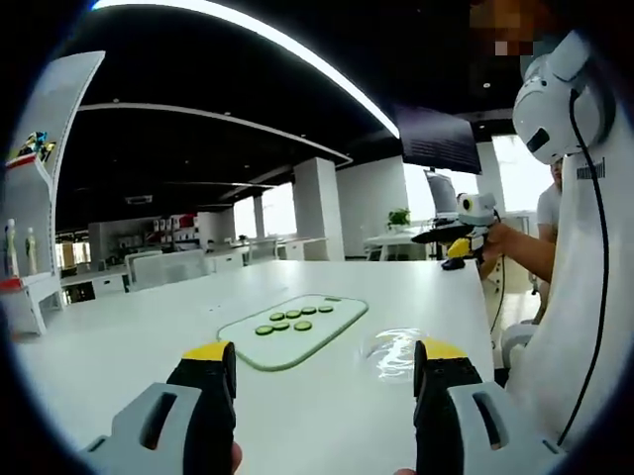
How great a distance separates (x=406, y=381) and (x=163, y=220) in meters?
6.223

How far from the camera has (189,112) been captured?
1890 mm

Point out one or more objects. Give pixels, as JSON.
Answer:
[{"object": "clear round petri dish", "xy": [396, 348]}, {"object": "white table", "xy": [119, 346]}]

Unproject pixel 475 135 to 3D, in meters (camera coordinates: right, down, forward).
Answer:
(3.468, -2.424, 3.352)

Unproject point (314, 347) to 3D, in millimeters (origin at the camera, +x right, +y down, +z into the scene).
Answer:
(-13, 160, 287)

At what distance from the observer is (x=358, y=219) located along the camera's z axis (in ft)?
18.155

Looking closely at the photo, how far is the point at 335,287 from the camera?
2.025 feet

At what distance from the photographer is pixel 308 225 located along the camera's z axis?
195.22 inches

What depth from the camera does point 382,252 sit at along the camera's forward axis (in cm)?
236.0

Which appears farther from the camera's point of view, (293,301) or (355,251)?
(355,251)

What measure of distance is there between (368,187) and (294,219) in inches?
82.46

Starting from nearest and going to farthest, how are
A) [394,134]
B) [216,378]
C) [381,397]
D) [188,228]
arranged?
[216,378] < [381,397] < [394,134] < [188,228]

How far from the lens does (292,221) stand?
5.615m

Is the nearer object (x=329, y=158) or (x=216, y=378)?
(x=216, y=378)

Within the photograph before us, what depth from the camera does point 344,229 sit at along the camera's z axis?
18.944 feet

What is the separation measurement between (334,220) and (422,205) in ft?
7.067

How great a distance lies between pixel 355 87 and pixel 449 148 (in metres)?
1.749

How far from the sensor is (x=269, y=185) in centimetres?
556.5
